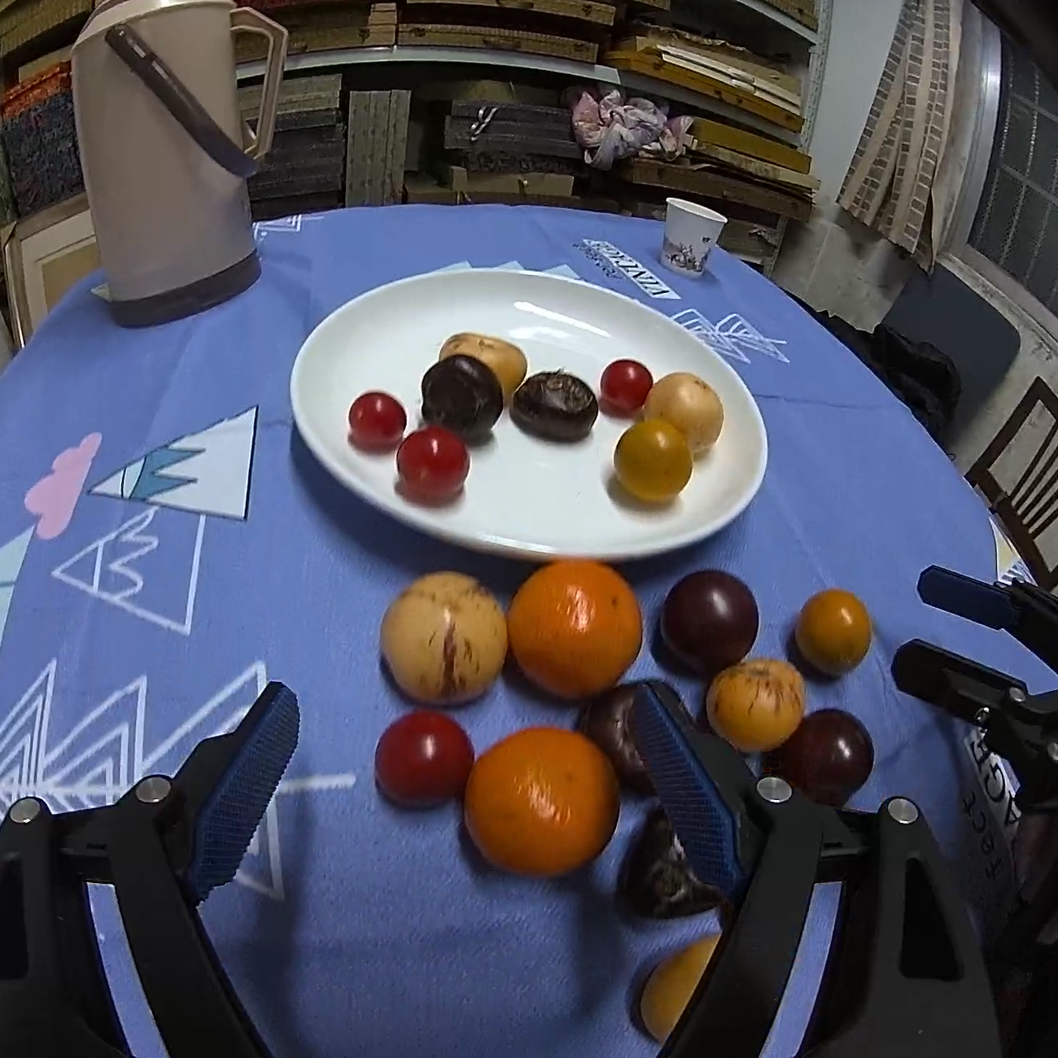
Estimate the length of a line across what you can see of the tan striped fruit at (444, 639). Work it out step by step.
Physical size ≈ 4.2 cm
Endpoints: (380, 639), (507, 639)
Apparent size = 507 − 380 = 127 px
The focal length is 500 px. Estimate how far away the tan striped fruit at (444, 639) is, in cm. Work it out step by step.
Depth = focal length × physical size ÷ apparent size = 500 × 4.2 ÷ 127 = 16.5 cm
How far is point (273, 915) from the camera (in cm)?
12.1
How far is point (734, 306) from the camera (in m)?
0.43
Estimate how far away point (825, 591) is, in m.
0.18
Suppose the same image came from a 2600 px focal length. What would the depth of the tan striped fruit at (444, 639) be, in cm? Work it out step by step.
Depth = focal length × physical size ÷ apparent size = 2600 × 4.2 ÷ 127 = 86.0 cm
